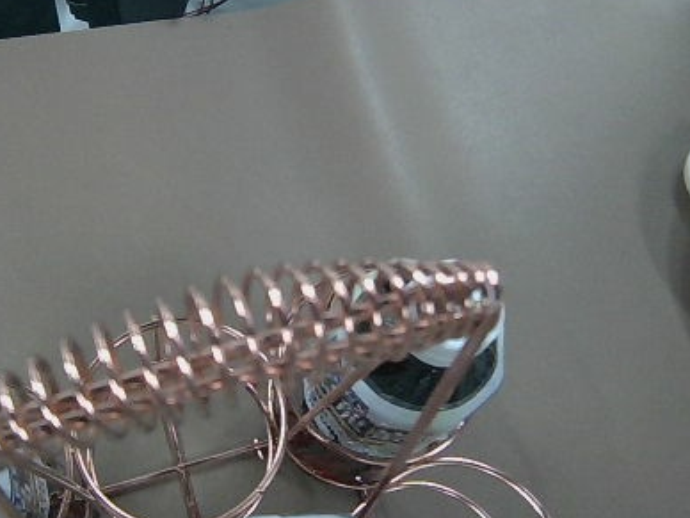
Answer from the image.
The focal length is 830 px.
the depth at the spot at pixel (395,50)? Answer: Approximately 51.3 cm.
